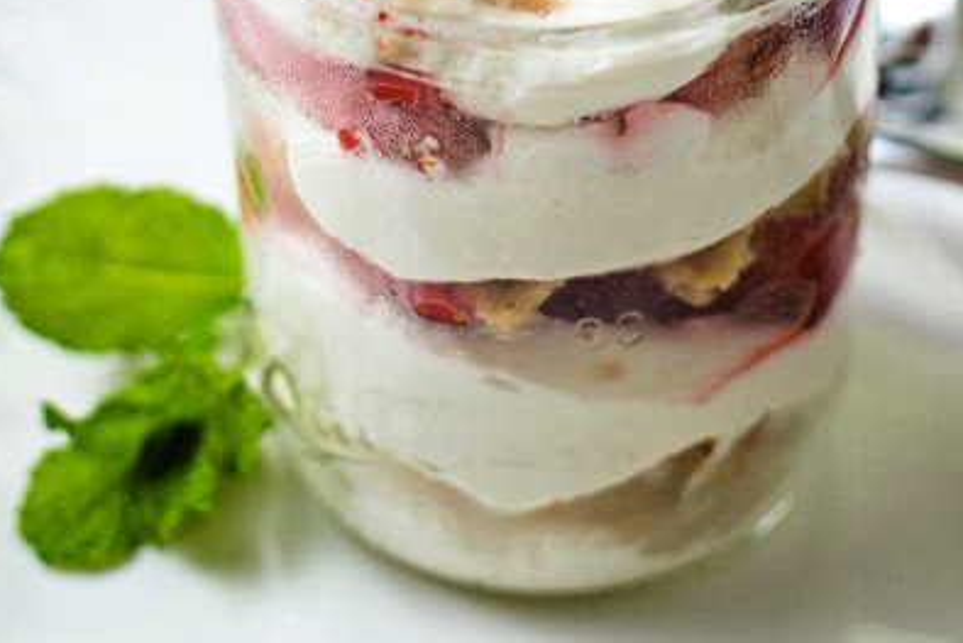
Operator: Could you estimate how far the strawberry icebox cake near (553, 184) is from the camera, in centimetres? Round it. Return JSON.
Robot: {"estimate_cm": 32}
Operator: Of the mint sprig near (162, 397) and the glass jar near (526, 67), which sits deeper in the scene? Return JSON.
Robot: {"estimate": "mint sprig"}
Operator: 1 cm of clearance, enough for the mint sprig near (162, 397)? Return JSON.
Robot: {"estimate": false}
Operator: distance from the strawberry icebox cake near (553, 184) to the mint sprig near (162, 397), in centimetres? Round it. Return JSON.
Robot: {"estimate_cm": 8}
